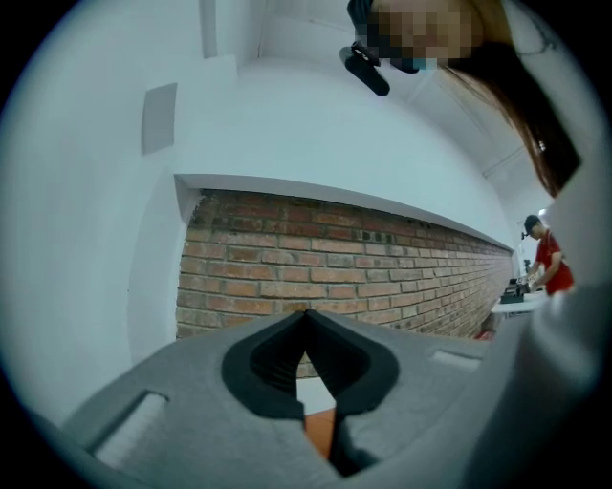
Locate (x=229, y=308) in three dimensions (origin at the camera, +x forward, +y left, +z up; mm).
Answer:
(423, 255, -221)

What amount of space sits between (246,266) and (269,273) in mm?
83

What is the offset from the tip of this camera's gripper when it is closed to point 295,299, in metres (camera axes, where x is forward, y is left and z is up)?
(0.375, 0.046, -0.146)

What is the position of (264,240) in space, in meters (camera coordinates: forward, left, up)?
(0.513, 0.150, 0.009)

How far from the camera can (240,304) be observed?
436mm

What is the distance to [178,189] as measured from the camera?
0.384 m

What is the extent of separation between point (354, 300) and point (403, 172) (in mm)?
648

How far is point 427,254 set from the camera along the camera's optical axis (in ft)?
2.267

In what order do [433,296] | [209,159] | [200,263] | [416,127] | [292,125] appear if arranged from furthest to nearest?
[416,127], [433,296], [292,125], [200,263], [209,159]

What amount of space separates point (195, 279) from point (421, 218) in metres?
1.055

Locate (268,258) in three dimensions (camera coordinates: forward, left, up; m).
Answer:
(0.498, 0.132, -0.055)

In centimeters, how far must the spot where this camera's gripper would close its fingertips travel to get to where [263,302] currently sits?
40.5

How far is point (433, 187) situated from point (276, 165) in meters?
0.869

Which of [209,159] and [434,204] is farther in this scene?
[434,204]

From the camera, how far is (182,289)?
398 mm

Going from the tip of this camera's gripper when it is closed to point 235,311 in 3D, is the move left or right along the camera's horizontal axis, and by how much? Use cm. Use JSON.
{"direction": "left", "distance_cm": 24.1}

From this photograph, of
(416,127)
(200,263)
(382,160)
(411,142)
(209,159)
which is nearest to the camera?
(209,159)

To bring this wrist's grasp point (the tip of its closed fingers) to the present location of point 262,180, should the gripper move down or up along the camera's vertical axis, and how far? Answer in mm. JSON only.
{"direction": "up", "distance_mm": 252}

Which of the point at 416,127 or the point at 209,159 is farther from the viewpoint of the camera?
the point at 416,127

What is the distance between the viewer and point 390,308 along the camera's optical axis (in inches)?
21.75

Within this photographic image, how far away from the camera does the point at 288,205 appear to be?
1.865 ft

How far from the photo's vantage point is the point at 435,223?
68.7 cm

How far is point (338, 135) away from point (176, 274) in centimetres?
85.1

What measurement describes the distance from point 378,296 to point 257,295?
0.481m

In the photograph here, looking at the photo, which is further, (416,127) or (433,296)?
(416,127)

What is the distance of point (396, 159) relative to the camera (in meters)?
0.610

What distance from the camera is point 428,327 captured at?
576mm
